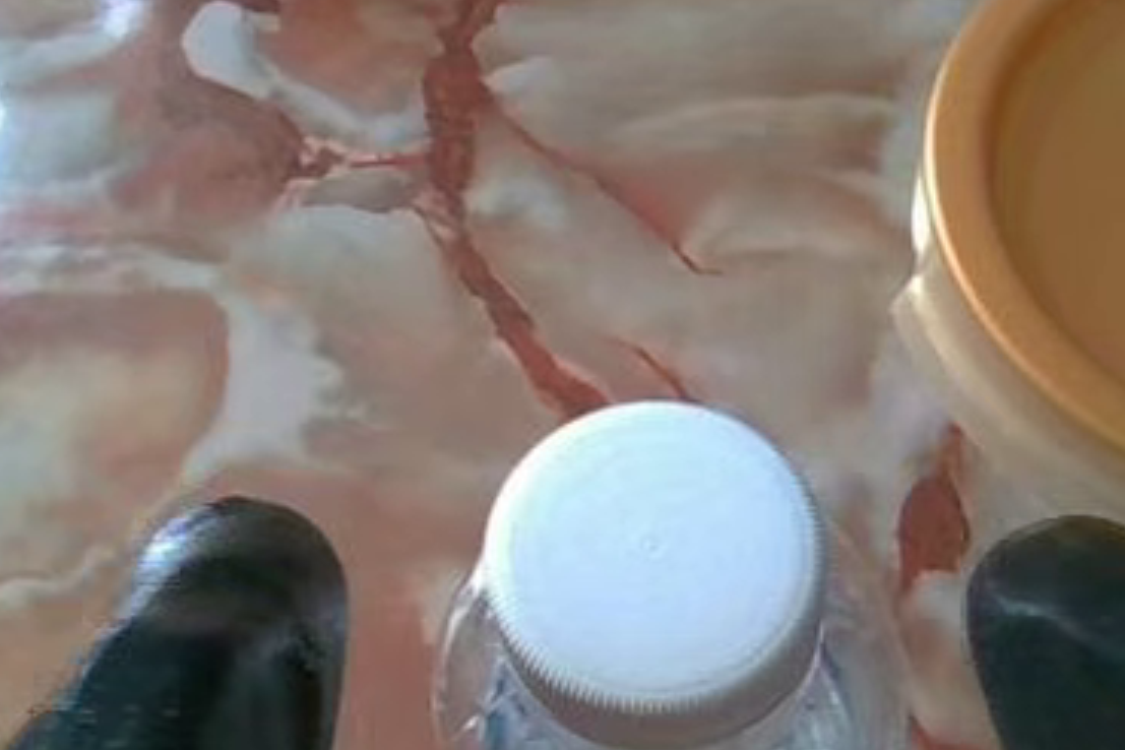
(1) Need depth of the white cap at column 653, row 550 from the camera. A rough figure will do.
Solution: 10cm
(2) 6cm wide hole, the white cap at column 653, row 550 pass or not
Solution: yes
